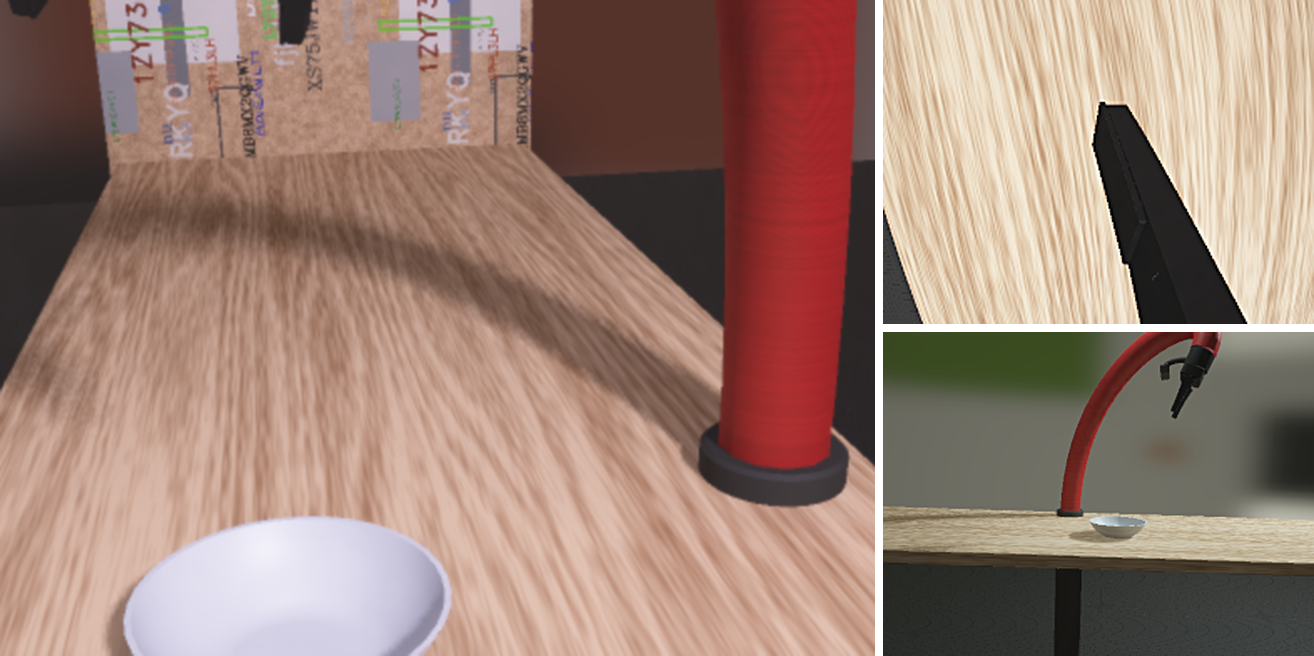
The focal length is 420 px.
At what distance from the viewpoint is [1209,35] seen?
0.406 meters

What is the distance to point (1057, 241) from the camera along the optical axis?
46.0cm

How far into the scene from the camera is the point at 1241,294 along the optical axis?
0.524 meters

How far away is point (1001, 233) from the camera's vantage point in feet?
1.474

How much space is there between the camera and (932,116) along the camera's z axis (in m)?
0.397
